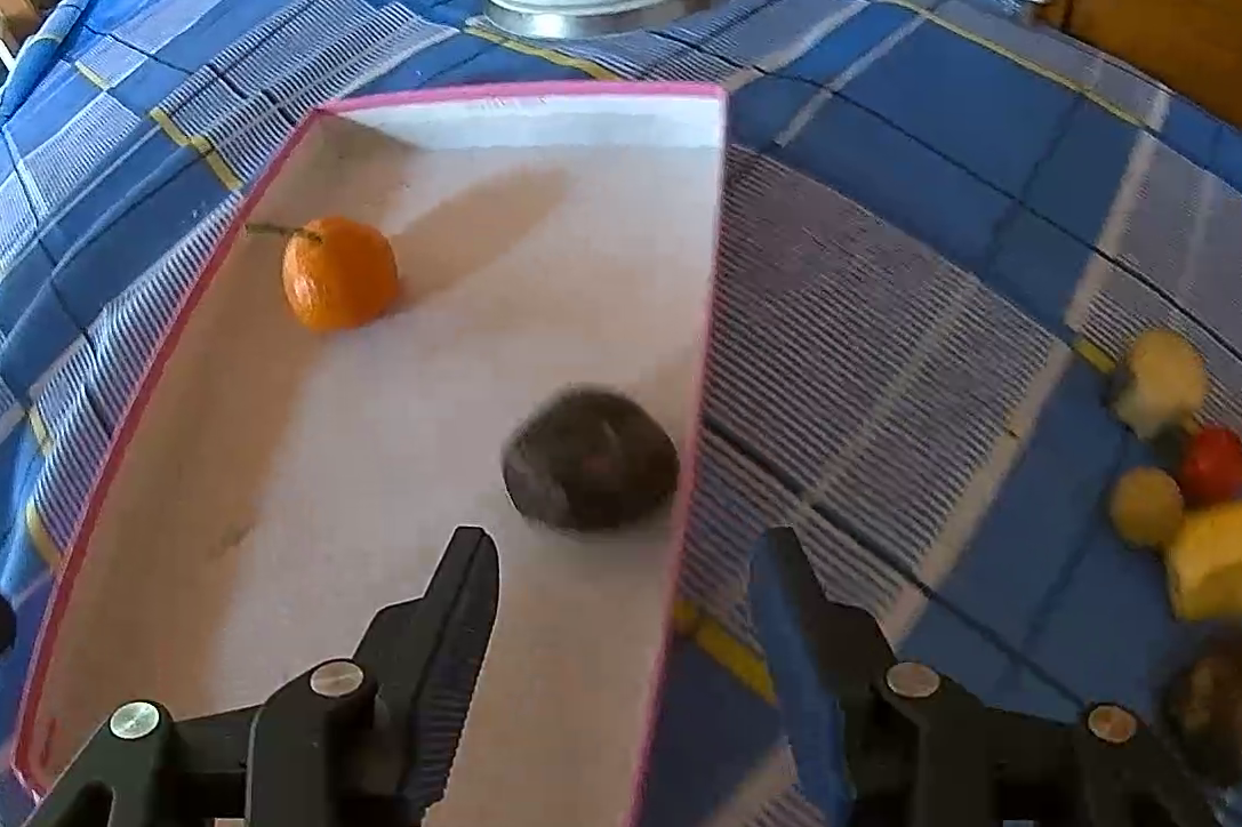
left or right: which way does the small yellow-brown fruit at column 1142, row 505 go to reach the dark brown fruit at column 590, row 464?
left
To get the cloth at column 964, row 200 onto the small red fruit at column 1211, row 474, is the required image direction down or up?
down
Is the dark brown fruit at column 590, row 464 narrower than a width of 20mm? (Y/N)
N
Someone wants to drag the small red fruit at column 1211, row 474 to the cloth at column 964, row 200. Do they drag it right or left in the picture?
left
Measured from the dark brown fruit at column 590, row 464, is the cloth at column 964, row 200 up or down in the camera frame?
up
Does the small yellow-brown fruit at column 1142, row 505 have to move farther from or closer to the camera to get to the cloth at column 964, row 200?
farther
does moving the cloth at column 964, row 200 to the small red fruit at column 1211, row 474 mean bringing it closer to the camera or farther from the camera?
closer
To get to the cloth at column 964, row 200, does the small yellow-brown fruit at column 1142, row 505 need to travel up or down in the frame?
up
